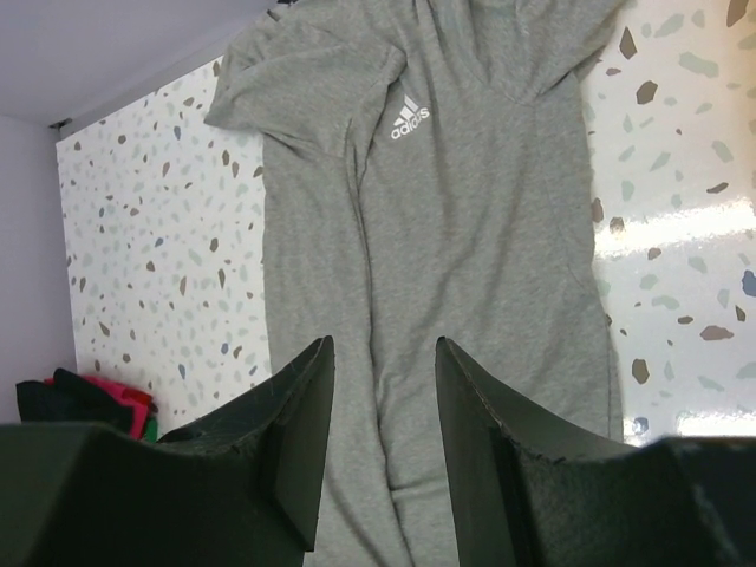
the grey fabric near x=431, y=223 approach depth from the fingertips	26.3 centimetres
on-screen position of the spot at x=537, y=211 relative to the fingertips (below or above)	above
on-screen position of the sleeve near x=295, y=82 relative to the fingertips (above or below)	above
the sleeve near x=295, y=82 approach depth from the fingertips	41.6 centimetres
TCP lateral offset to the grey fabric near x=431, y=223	4.5 centimetres to the right
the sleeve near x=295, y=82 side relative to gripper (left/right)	left
